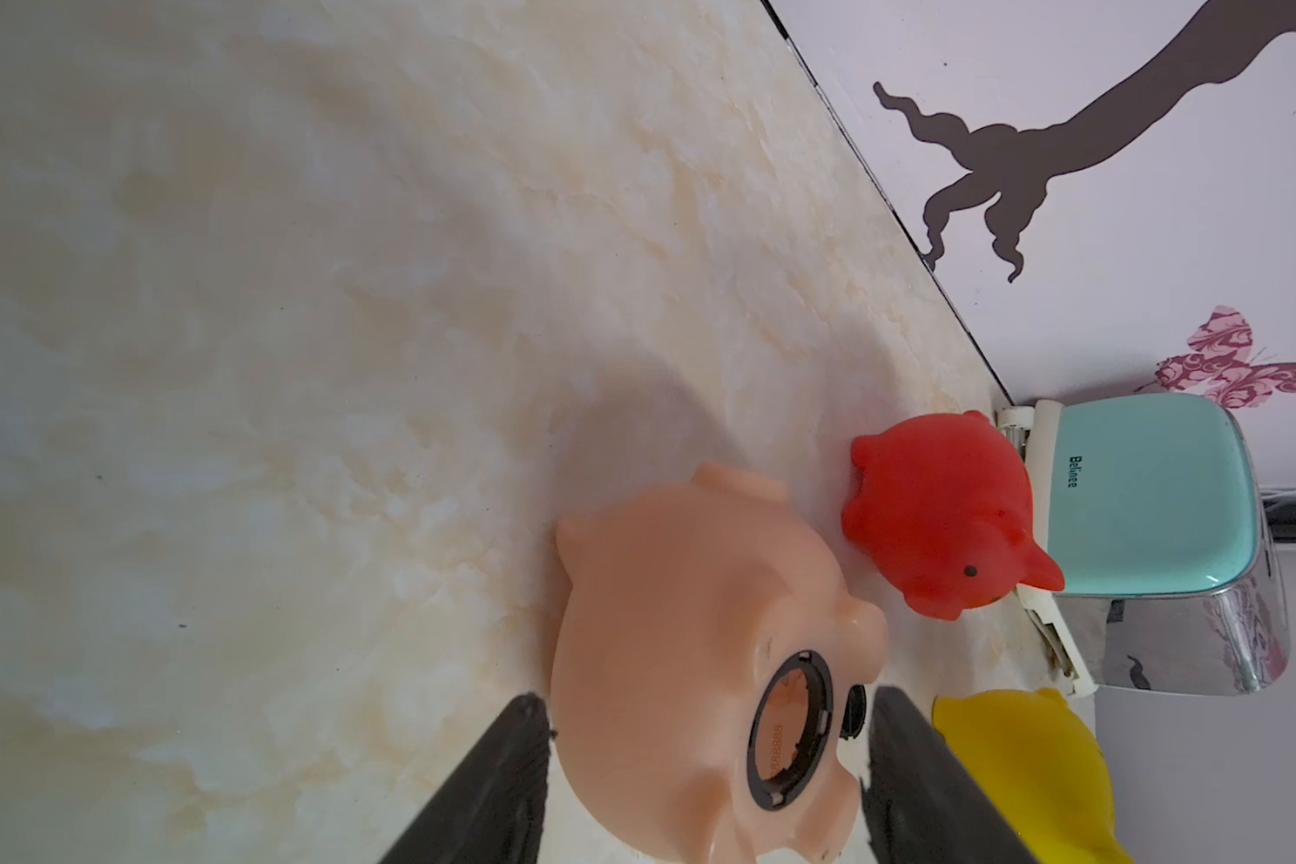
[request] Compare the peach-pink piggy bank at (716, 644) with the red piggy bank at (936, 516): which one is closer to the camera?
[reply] peach-pink piggy bank
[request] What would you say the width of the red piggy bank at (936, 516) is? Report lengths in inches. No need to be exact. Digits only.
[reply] 4
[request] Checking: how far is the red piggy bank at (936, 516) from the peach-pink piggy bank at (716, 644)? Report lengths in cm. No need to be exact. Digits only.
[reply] 22
